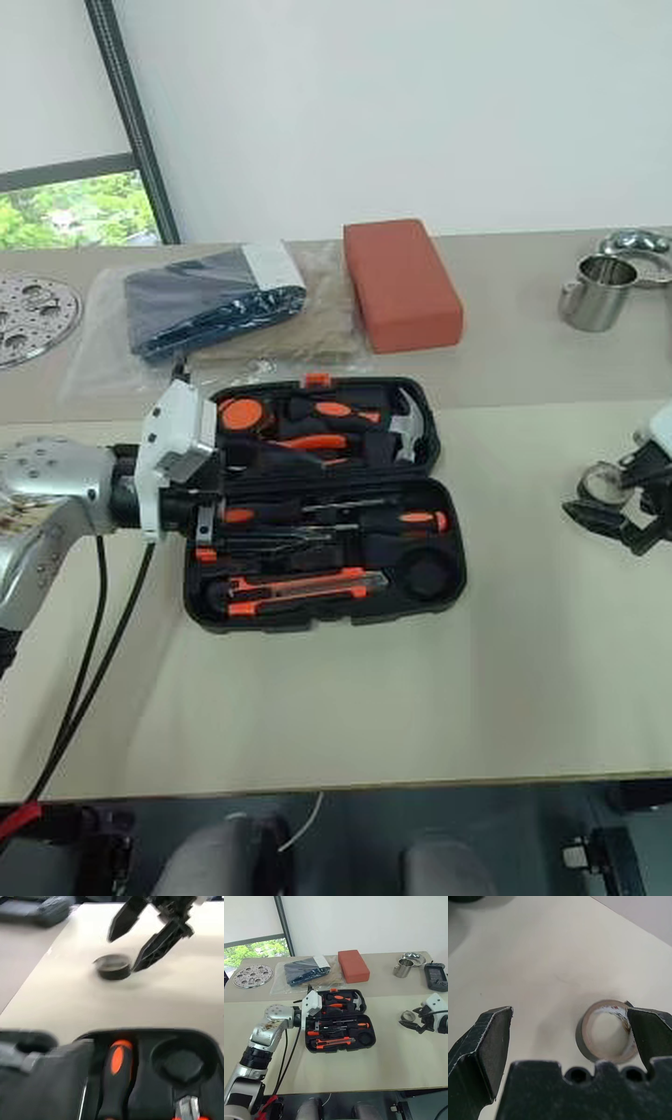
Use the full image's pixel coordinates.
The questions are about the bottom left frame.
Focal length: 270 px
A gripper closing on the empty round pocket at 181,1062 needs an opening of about 5.5cm.
